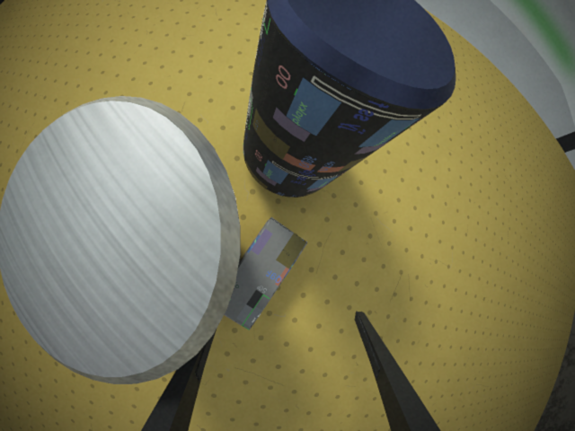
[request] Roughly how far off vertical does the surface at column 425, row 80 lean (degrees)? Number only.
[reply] 90
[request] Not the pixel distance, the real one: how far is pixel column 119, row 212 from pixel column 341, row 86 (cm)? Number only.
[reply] 5.7
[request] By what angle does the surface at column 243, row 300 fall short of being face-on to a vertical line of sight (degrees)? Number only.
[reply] 0
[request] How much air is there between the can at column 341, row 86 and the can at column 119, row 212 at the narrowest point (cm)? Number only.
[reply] 2.8
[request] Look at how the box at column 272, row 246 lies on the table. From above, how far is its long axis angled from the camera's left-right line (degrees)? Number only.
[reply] 56
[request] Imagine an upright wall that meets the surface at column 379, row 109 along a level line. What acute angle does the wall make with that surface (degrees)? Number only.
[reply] 0
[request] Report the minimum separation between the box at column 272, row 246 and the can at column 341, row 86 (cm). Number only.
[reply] 1.8
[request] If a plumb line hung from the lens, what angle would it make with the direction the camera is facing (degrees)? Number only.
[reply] 14
